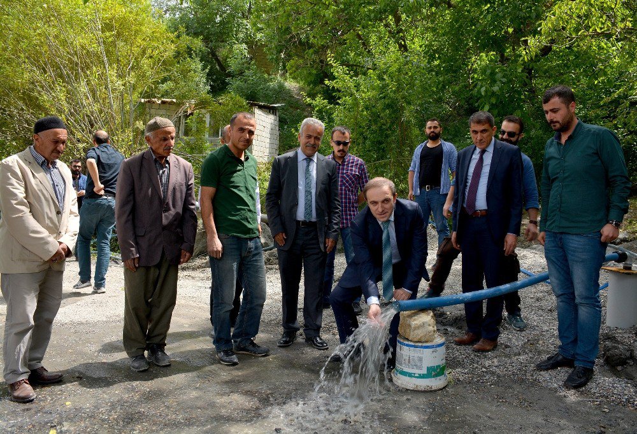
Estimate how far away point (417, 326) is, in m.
3.84
